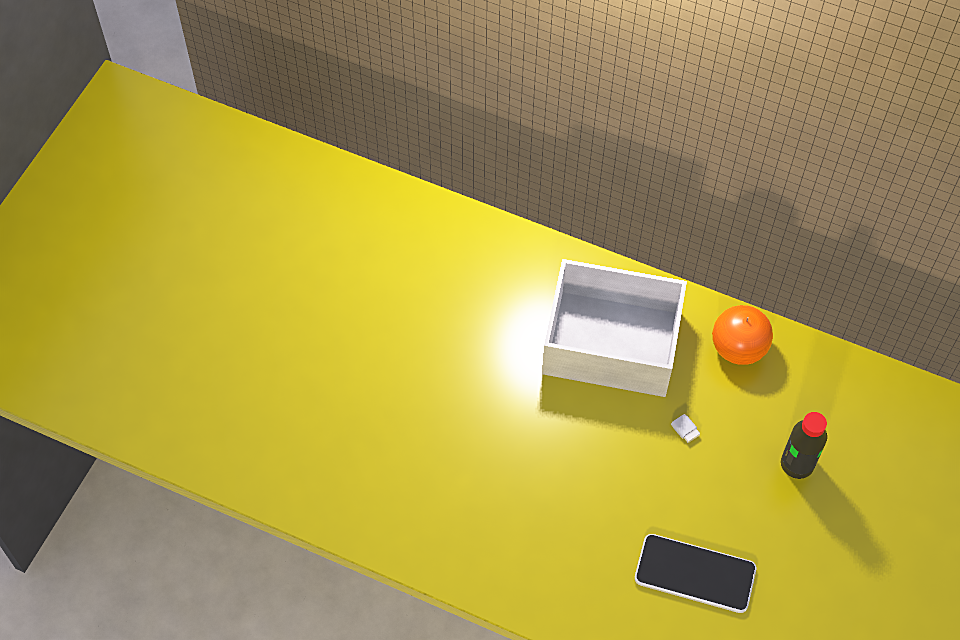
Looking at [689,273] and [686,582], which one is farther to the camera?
[689,273]

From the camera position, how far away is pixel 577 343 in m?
2.246

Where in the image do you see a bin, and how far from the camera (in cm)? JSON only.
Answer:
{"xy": [613, 327], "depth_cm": 225.9}

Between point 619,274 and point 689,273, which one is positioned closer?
point 619,274

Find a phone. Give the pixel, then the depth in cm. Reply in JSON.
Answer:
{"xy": [695, 573], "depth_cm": 207.2}

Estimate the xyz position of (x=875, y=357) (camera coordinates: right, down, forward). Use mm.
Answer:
(558, 53, 2241)

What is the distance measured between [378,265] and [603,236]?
1.801 ft

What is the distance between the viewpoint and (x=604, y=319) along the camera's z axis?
2.266m

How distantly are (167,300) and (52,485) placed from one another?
0.779m

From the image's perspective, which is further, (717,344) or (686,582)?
(717,344)

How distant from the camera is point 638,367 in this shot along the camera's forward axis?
2.151 meters

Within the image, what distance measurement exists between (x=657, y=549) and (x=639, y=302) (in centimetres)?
37.3

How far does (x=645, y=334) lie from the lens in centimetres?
225.4

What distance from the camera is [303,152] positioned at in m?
2.411

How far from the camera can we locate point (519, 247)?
2329mm

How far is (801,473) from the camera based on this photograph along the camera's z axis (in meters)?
2.133

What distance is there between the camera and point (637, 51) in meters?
2.286

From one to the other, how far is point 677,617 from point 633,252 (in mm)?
838

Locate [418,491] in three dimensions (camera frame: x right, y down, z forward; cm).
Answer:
(-8.3, 23.0, 213.6)
